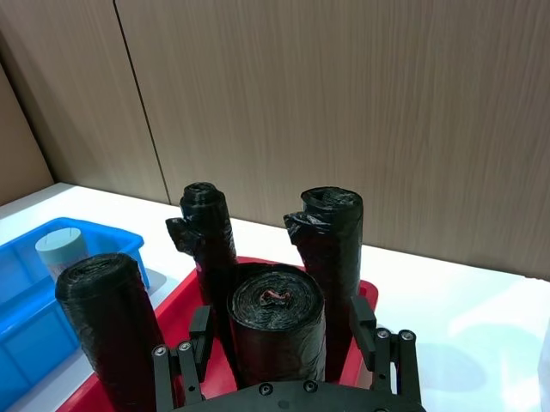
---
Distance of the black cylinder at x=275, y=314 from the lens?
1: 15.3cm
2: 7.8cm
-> 1
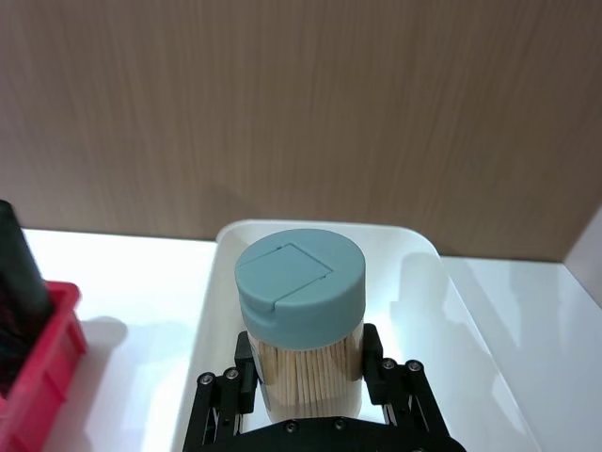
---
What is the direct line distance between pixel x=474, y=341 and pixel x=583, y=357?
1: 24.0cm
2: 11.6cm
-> 1
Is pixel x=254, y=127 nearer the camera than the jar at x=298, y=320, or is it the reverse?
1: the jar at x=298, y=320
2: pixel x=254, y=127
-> 1
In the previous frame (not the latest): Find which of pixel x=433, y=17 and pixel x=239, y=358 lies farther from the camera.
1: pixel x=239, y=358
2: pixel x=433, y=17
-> 2
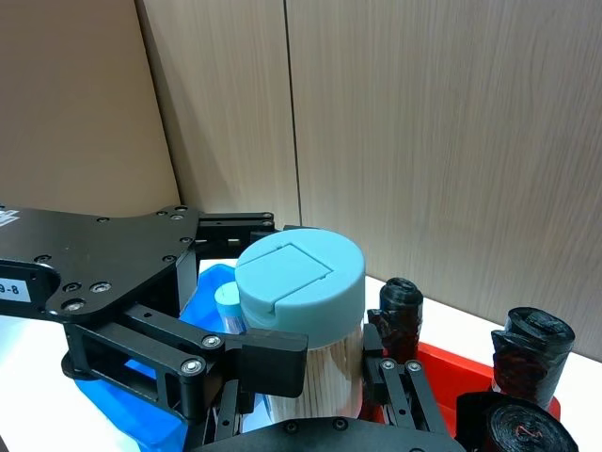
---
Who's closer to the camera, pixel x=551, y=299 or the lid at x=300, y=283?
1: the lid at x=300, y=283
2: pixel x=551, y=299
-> 1
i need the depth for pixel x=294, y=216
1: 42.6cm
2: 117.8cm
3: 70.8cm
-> 3
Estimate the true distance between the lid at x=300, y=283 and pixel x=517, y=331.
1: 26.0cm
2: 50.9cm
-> 1
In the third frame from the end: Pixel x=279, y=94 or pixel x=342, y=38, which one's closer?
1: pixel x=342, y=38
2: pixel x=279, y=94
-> 1
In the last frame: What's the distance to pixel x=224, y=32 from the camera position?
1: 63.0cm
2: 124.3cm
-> 1
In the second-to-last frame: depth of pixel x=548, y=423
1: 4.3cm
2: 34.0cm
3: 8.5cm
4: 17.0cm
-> 2
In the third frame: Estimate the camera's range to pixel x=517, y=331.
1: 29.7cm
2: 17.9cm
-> 1
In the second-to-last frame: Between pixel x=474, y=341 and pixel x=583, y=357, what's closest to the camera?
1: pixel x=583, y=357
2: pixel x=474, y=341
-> 2
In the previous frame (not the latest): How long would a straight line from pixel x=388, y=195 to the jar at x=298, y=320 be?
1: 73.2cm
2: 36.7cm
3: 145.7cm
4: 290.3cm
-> 2
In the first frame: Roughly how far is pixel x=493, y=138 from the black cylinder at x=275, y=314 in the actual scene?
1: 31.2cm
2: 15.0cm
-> 1
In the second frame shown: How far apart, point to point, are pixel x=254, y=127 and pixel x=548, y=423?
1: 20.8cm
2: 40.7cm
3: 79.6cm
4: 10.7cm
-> 2
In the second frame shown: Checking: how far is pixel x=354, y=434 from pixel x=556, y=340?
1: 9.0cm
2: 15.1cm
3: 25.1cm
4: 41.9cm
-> 4
